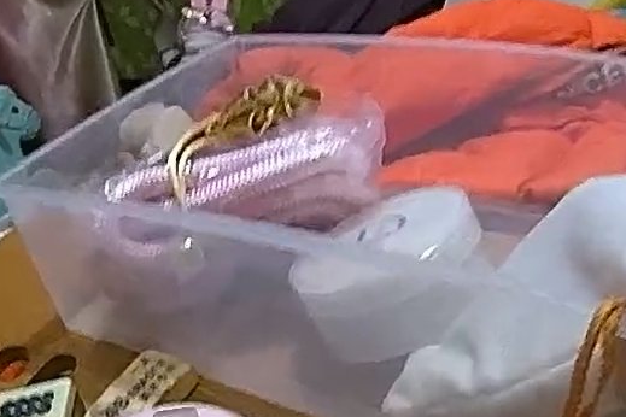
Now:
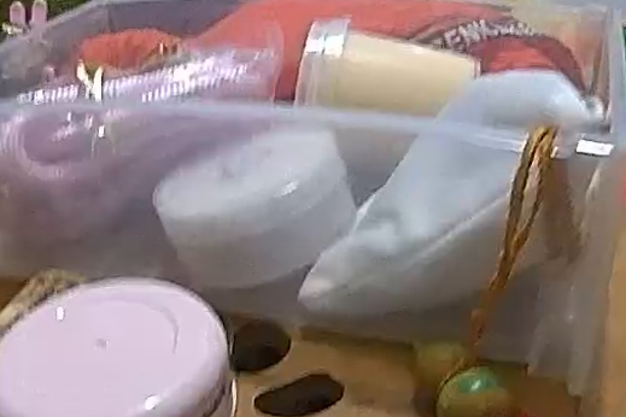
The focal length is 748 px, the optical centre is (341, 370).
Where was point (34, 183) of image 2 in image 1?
[133, 261]
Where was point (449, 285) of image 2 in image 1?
out of view
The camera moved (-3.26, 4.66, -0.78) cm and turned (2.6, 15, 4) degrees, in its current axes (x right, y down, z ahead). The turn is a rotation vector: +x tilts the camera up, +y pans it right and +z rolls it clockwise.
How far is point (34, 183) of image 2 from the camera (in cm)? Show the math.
Match in image 1: (133, 261)
Lens distortion: too large to triangulate
Estimated depth ≈ 22.9 cm
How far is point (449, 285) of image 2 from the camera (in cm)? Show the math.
Match in image 1: out of view, so can't triangulate
Estimated depth ≈ 20.6 cm
